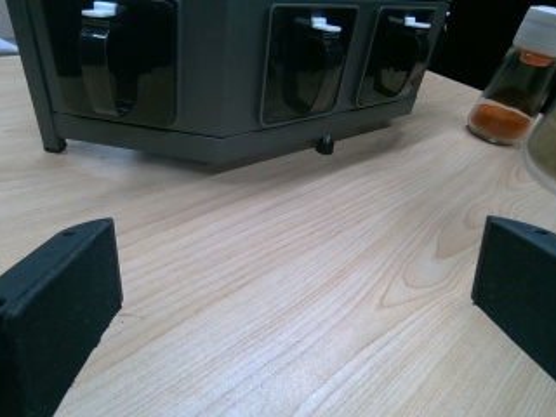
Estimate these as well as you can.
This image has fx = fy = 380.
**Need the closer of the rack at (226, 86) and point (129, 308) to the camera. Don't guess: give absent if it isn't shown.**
Point (129, 308)

